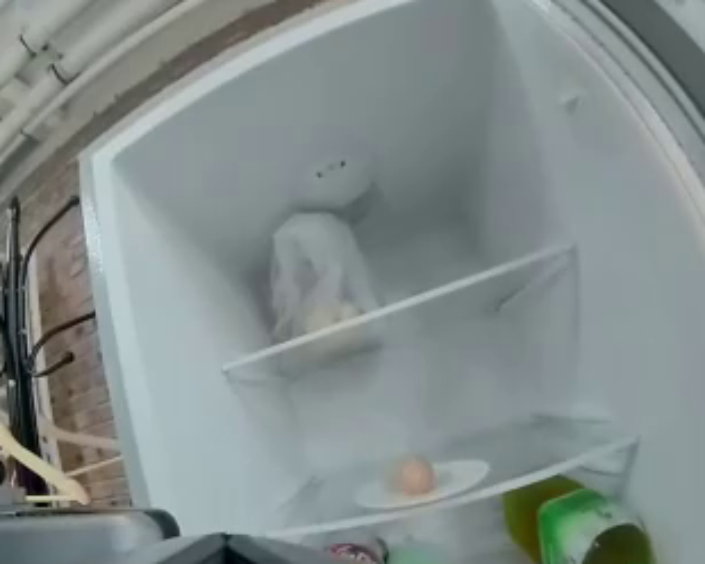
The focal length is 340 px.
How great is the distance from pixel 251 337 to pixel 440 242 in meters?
0.39

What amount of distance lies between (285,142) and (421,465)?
384mm

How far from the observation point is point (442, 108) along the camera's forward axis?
1.412 feet

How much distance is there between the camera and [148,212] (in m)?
0.35

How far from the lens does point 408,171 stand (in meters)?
0.53

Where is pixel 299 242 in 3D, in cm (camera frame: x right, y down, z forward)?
(-7.1, -5.5, 47.8)

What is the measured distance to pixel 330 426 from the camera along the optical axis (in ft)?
1.96

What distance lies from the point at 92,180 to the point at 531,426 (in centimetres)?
71.8

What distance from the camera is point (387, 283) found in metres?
0.66

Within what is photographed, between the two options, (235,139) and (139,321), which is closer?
(139,321)

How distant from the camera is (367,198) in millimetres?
550

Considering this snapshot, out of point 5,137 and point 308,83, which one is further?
point 5,137

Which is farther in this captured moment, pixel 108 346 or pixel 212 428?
pixel 212 428

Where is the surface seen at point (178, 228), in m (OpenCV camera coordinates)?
(-0.220, -0.079, 0.418)

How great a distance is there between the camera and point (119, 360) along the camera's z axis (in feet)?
0.75

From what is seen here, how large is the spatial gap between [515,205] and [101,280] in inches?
19.14

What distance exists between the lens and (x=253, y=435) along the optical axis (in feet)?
1.26

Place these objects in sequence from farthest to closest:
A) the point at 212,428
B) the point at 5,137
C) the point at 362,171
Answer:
the point at 5,137, the point at 362,171, the point at 212,428

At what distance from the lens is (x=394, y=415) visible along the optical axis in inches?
23.40

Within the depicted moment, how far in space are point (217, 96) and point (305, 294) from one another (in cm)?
28.3

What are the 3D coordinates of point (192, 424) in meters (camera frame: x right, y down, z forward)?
(-0.141, 0.126, 0.266)

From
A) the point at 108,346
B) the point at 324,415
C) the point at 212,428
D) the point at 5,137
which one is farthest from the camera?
the point at 5,137

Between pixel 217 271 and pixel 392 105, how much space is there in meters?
0.32
